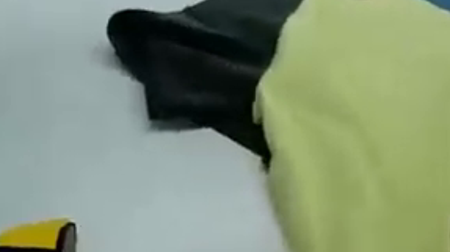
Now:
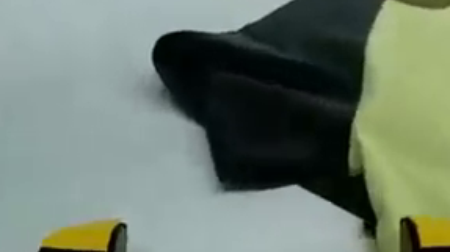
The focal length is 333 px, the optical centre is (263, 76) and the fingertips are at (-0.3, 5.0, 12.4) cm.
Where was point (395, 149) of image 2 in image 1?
[299, 108]
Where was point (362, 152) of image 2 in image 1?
[263, 106]
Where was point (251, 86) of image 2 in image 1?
[182, 53]
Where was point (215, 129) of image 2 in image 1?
[151, 85]
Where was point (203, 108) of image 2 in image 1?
[144, 69]
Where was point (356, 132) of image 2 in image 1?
[261, 91]
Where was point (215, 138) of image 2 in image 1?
[150, 92]
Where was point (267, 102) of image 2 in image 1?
[189, 63]
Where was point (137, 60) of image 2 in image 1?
[94, 33]
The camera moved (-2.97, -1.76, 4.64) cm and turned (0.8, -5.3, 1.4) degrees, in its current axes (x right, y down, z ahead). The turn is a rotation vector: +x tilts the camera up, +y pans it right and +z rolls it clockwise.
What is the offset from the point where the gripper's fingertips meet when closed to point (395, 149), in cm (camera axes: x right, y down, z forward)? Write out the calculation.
Match in image 1: (299, 108)
Lens distortion: too large to triangulate
Depth by eye ≈ 17.2 cm
Right of the camera ≈ 7.4 cm
Down from the camera ≈ 4.1 cm
Offset = (right, down, depth) - fingertips = (7.4, 4.1, 17.2) - (-0.3, 5.0, 12.4) = (7.7, -0.9, 4.8) cm
Would closing now pinch that exact spot? no
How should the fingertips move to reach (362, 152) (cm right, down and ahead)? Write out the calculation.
Match in image 1: (263, 106)
Lens distortion: too large to triangulate
Depth by eye ≈ 16.3 cm
Right of the camera ≈ 5.1 cm
Down from the camera ≈ 3.9 cm
Offset = (right, down, depth) - fingertips = (5.1, 3.9, 16.3) - (-0.3, 5.0, 12.4) = (5.4, -1.1, 3.9) cm
Would closing now pinch that exact spot? no
